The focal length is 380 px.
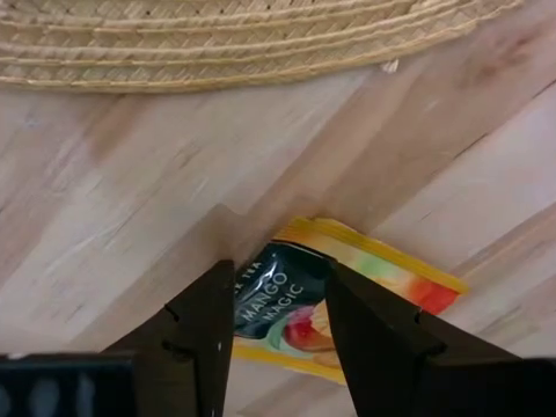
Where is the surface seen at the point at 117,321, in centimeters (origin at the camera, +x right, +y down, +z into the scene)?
(-5.2, 3.7, 11.8)

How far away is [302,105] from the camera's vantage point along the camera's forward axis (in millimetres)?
86

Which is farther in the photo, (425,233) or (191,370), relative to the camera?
(425,233)

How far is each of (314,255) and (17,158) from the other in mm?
77

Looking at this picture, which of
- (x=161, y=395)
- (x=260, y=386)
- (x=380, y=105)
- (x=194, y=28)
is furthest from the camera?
(x=260, y=386)

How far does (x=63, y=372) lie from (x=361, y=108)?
3.18 inches

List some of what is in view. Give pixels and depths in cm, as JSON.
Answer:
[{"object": "orange tea sachet", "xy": [383, 272], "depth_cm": 12.0}]

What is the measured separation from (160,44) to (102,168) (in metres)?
0.031

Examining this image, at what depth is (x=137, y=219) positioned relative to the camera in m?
0.094

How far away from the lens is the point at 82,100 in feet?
0.236

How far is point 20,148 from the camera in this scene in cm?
7.4

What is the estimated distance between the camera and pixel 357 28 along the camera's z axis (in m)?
0.078

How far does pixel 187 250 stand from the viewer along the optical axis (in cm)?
10.6

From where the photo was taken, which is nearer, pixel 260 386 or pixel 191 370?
pixel 191 370

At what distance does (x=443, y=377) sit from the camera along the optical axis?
5.6cm

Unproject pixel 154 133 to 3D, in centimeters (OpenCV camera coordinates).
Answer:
(-2.7, -1.6, 8.1)

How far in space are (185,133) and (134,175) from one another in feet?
0.053

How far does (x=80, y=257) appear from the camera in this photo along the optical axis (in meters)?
0.097
